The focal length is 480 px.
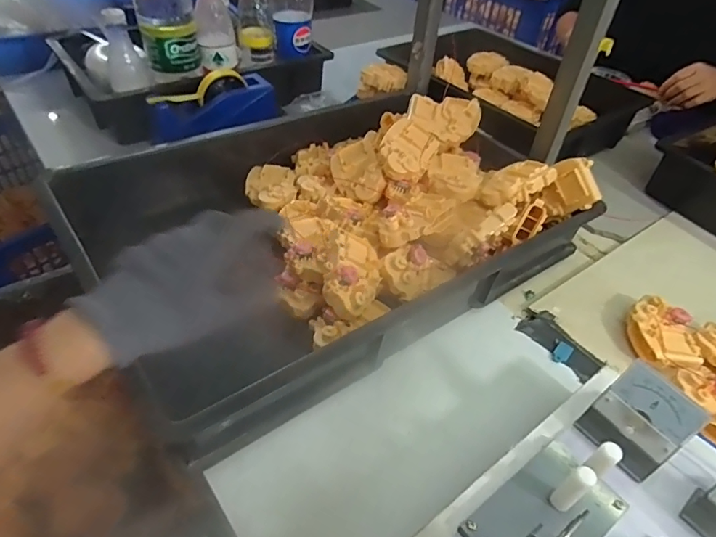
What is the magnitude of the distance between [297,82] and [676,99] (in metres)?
0.737

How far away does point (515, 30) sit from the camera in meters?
1.577

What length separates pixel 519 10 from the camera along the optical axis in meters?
1.542

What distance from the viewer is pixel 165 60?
791mm

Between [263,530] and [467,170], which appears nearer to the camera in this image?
[263,530]

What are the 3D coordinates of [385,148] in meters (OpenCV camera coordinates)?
(0.037, -0.162, 0.643)

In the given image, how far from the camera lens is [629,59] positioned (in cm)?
112.0

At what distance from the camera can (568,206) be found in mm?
626

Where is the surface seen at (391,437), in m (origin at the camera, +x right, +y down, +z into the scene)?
(0.033, 0.171, 0.479)

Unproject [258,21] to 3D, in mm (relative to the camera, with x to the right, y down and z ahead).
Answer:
(-193, -478, 930)

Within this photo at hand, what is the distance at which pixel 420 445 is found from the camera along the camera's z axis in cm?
47.6

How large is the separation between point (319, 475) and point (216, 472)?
0.309 ft

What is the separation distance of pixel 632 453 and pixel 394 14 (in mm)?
1433

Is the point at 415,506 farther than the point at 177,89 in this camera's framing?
No

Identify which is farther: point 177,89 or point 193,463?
point 177,89

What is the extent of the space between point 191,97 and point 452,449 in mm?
639

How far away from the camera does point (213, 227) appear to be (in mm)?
357

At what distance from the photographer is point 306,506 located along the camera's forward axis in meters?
0.430

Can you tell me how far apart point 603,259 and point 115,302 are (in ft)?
2.097

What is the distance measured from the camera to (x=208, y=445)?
421mm

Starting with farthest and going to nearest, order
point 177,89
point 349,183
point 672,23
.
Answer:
point 672,23 → point 177,89 → point 349,183

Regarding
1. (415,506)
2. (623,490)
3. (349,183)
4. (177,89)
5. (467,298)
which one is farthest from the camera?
(177,89)

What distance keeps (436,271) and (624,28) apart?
91.8 cm
